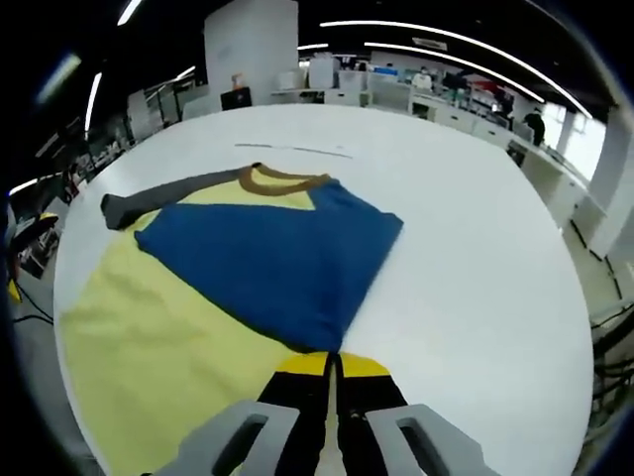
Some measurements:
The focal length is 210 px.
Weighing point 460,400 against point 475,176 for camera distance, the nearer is point 460,400.
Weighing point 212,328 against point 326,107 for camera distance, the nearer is point 212,328.
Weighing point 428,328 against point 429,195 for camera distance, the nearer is point 428,328.
